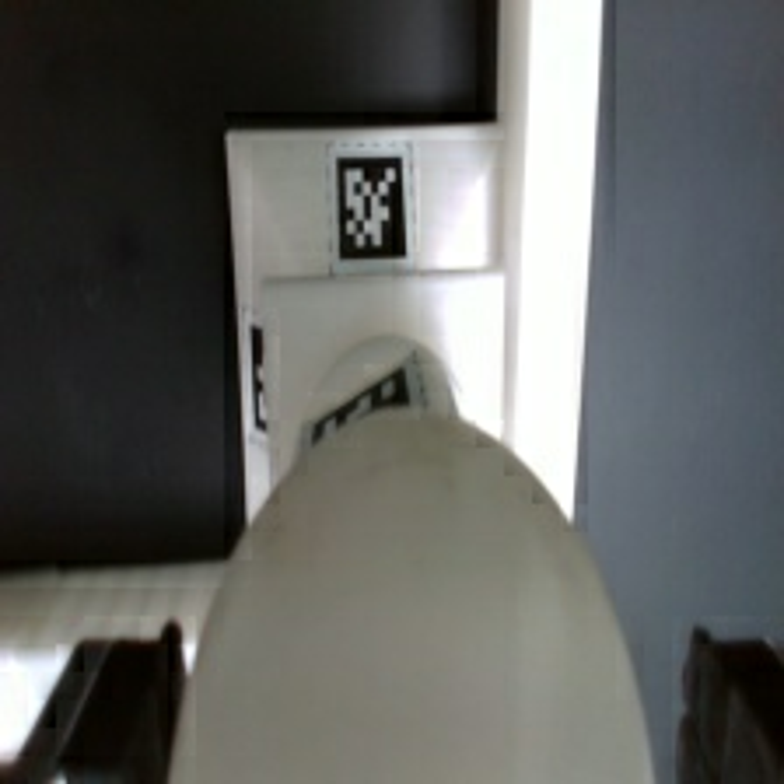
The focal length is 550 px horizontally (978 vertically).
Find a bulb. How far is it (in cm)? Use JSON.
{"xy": [421, 579], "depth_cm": 6.2}
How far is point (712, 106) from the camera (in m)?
0.19
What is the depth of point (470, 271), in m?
0.14
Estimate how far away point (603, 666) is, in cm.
6.5
